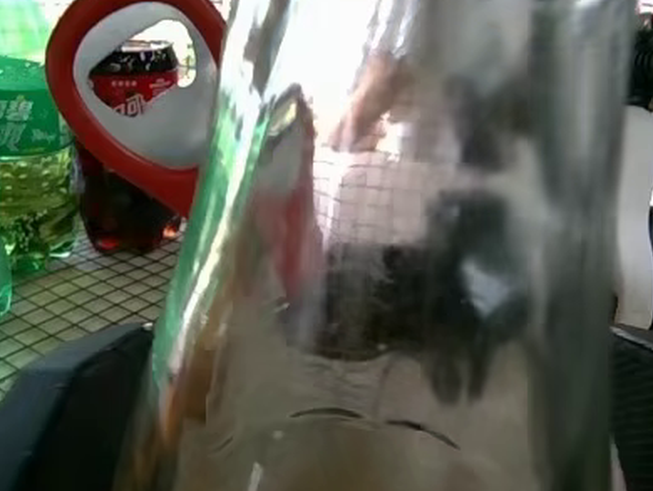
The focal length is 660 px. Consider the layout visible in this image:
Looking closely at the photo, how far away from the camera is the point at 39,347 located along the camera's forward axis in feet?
0.937

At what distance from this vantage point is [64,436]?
65mm

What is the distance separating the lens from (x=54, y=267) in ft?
1.146

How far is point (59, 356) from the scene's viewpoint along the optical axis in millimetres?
75

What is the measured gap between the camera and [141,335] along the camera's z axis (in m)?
0.084

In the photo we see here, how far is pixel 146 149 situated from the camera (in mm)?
165

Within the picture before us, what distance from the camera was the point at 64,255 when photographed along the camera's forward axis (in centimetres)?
35.6

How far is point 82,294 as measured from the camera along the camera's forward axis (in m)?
0.329

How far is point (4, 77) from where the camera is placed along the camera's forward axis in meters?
0.296
